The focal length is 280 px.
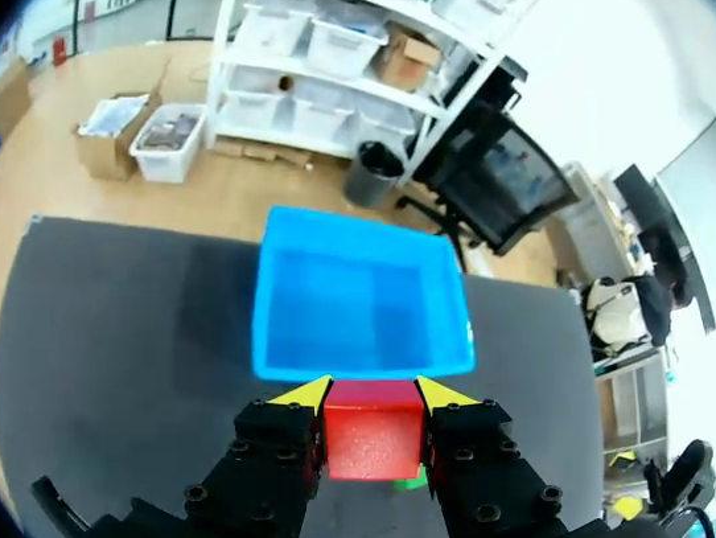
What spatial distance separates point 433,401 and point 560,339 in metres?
0.584

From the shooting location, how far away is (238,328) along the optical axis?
272 millimetres

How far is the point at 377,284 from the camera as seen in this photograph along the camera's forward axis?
1.183ft

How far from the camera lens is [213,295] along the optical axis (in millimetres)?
276

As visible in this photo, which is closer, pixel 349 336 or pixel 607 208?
pixel 349 336

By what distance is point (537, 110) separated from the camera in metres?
1.512

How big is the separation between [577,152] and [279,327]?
110.40 inches

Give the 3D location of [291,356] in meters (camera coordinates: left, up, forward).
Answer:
(0.072, -0.092, 0.281)

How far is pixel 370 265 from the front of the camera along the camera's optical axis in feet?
1.212

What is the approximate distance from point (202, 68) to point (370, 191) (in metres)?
1.879

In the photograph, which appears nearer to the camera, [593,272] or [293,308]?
[293,308]

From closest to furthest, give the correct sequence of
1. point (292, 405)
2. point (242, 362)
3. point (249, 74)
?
point (292, 405) < point (242, 362) < point (249, 74)

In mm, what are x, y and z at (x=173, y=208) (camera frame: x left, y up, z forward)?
(840, 276, 1046)

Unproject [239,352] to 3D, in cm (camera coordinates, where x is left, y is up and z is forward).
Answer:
(12.3, -8.5, 26.2)

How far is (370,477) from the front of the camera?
83mm

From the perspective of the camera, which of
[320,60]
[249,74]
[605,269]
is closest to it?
[320,60]

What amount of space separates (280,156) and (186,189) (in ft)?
1.768

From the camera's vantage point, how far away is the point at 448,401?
0.088 m

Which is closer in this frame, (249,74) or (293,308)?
(293,308)

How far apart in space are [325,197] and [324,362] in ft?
3.912

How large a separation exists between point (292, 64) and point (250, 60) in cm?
18.1

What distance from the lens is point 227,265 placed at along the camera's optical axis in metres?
0.300

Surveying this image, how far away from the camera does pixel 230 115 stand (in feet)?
3.575
